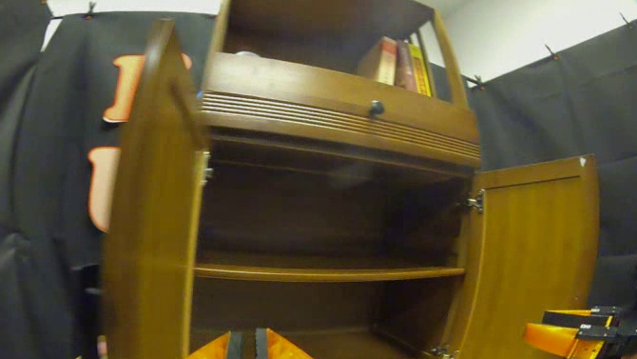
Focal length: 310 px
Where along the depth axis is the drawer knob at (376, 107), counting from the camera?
512 mm
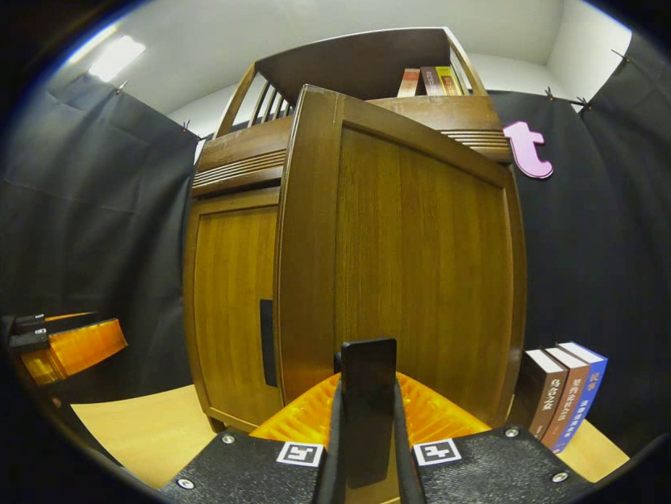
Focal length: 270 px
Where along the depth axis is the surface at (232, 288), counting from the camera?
432 mm
